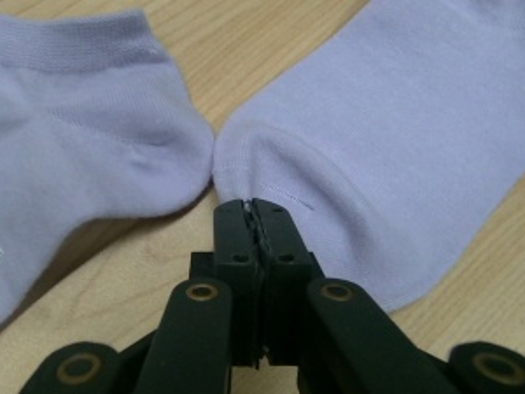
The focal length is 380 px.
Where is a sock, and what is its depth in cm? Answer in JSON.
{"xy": [392, 135], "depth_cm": 12.4}
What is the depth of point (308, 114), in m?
0.118
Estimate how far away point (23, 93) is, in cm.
11.9
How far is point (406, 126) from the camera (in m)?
0.127
